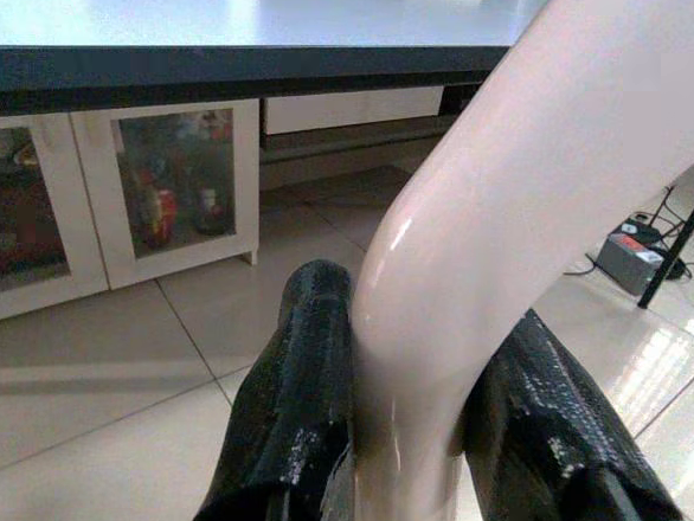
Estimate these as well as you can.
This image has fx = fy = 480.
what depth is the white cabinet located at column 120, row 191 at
34.7 in.
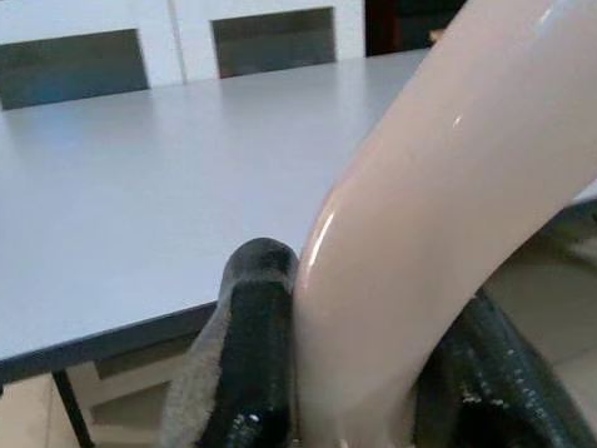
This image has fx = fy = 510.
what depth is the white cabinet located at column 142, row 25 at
33.9 in.
